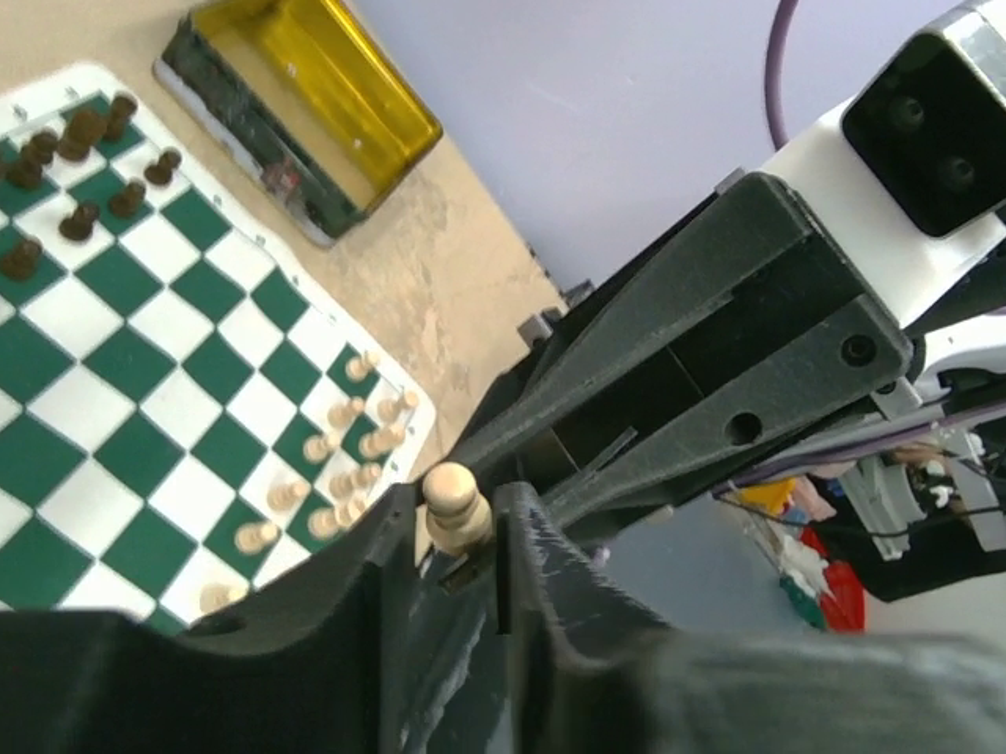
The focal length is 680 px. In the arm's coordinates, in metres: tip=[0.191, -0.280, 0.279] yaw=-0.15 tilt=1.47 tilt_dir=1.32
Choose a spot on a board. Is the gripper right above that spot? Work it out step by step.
Board: at (57, 464)
Going straight down, the gripper lands at: (465, 497)
Gap right in the picture ≈ -0.037 m
Gap up in the picture ≈ 0.089 m
Picture right, in the arm's axes = (cos(yaw), sin(yaw)) = (cos(-0.15), sin(-0.15)) = (0.989, -0.149)
Picture up, in the arm's axes = (-sin(yaw), cos(yaw)) = (0.149, 0.989)
Move = gap right * picture right + gap up * picture up = -0.037 * (0.989, -0.149) + 0.089 * (0.149, 0.989) = (-0.023, 0.094) m
Target = tip + move = (0.191, -0.280) + (-0.023, 0.094) = (0.168, -0.186) m
Length of the move = sqrt((-0.023)^2 + 0.094^2) = 0.097 m
Lined up (within 0.02 m)? 0.097 >= 0.02, so no
